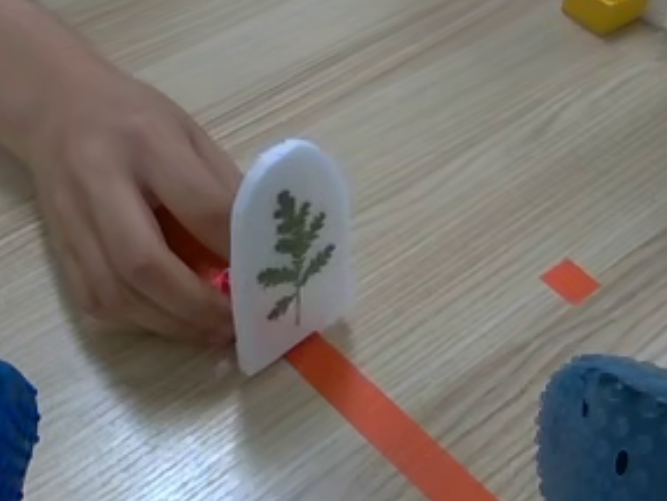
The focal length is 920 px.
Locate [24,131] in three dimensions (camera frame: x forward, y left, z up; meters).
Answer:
(0.402, 0.137, 0.053)

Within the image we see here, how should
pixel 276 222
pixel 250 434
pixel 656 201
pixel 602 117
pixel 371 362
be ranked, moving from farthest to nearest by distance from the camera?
pixel 602 117, pixel 656 201, pixel 371 362, pixel 250 434, pixel 276 222

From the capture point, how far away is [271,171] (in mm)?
308

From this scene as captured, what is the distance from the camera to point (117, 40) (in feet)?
1.707

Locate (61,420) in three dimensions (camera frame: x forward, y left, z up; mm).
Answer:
(345, 106, -66)

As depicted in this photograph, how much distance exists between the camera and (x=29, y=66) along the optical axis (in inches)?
15.80

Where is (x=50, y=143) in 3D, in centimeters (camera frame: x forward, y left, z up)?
(38.7, 12.1, 4.6)

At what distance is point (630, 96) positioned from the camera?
51.4 centimetres

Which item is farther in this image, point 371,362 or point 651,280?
point 651,280

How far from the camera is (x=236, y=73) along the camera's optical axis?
505mm

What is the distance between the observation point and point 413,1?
56.3 centimetres

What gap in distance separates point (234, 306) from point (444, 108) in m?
0.209

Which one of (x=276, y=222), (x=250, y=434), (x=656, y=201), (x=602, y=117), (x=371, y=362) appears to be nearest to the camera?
(x=276, y=222)

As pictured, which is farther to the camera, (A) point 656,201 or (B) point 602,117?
(B) point 602,117

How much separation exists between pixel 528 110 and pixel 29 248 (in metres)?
0.264

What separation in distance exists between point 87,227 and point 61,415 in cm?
7.6

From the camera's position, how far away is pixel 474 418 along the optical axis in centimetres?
36.3

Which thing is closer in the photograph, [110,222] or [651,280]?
[110,222]

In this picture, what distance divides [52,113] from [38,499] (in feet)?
0.550

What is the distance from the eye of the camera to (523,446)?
1.171ft

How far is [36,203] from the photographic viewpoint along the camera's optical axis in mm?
426

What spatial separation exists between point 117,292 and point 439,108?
0.712ft

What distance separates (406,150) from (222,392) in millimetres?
173
